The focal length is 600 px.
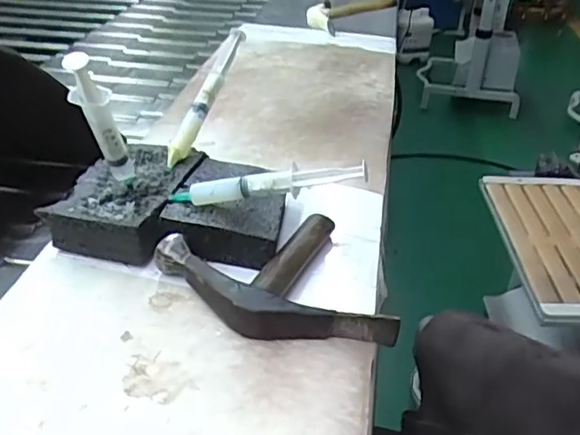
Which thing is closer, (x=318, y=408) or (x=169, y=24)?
(x=318, y=408)

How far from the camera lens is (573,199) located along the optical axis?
3.534 ft

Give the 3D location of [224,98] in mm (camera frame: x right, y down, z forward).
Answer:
(-77, -140, 701)

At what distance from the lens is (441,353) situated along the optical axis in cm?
40.5

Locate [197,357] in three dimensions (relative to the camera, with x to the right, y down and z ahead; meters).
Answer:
(-0.057, 0.086, 0.368)

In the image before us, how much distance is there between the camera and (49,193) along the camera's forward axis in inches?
25.79

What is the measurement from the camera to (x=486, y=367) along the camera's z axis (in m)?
0.374

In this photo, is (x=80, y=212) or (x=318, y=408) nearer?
(x=318, y=408)

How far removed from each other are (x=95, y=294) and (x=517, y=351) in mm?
273

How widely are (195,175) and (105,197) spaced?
0.073m

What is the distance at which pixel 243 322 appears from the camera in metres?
0.377

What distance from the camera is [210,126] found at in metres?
0.630

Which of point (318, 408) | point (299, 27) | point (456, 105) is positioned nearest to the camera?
point (318, 408)

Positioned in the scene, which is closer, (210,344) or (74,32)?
(210,344)

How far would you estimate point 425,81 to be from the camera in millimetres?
2695

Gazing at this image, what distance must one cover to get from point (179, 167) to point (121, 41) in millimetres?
705

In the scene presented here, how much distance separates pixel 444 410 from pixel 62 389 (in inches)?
9.69

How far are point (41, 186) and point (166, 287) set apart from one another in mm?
310

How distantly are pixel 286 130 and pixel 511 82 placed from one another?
235.5 cm

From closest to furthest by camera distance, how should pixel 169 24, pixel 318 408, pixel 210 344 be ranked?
pixel 318 408 → pixel 210 344 → pixel 169 24

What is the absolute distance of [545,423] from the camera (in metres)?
0.317

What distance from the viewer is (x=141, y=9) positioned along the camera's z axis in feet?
4.283

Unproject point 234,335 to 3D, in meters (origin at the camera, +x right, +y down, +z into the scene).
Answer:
(-0.035, 0.075, 0.382)
